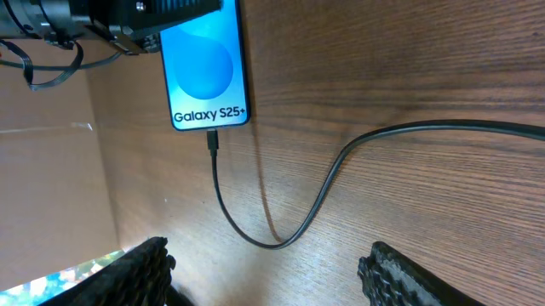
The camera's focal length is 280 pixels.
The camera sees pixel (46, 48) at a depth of 72.0 centimetres.
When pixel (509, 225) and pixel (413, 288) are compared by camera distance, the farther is pixel (509, 225).
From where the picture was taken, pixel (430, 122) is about 15.2 centimetres away.
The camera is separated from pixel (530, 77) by 12.0 centimetres.
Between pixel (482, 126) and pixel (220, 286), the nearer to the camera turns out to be pixel (482, 126).
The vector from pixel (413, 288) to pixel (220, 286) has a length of 36.4 centimetres.
